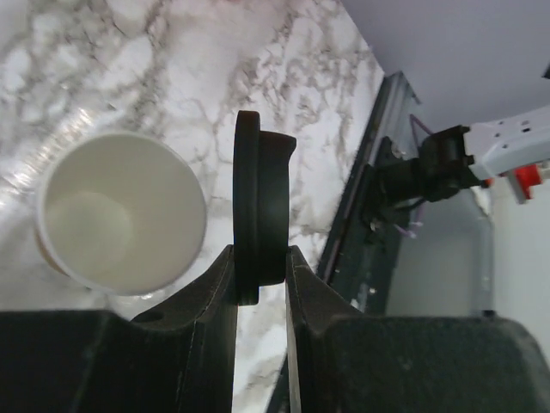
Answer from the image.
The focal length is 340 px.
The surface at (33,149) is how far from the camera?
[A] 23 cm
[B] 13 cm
A
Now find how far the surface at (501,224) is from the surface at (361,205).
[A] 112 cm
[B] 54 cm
A
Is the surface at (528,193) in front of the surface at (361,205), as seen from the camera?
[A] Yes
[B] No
B
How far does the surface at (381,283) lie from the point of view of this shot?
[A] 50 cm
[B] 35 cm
A
